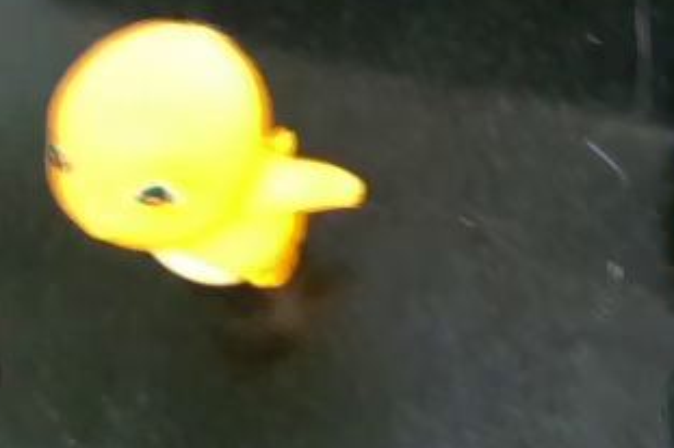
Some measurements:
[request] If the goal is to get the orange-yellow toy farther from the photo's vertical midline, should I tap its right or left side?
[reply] right
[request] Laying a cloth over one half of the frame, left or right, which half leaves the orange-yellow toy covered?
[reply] left
